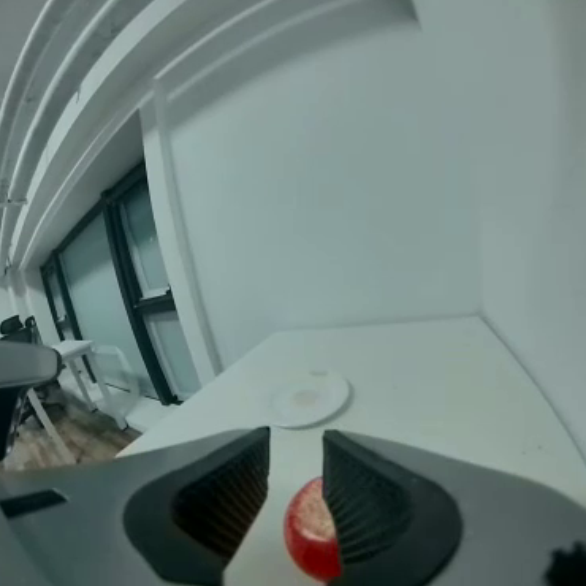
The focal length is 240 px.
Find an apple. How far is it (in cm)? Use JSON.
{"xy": [309, 531], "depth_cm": 12.8}
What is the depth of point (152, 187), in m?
0.815
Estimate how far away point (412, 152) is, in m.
0.500
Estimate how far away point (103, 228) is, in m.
1.589
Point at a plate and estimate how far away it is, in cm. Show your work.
Position in the image: (309, 404)
Endpoints: (271, 415), (349, 384)
Size in the image = sqrt((349 - 271)^2 + (415 - 384)^2) = 84 px
Actual size: about 13.9 cm
Distance from the camera = focal length * actual size / size in the image = 240 * 13.9 / 84 = 39.7 cm
